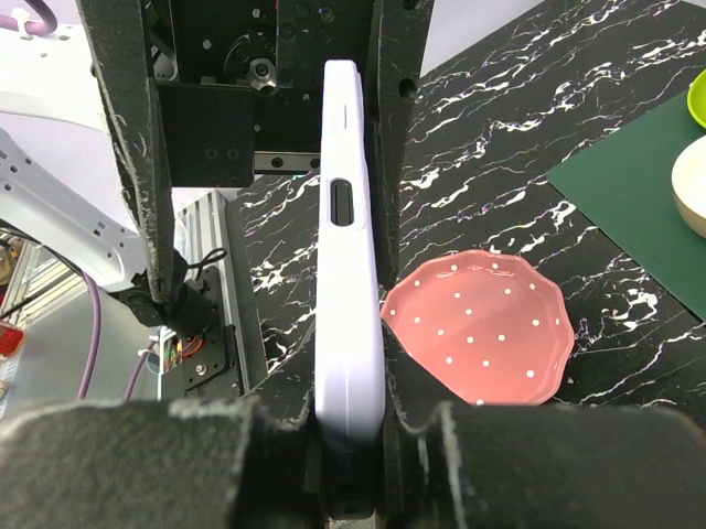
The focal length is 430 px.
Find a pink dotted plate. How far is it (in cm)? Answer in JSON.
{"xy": [483, 322], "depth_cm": 43.1}
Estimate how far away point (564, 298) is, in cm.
41.8
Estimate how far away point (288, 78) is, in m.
0.184
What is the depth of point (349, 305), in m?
0.078
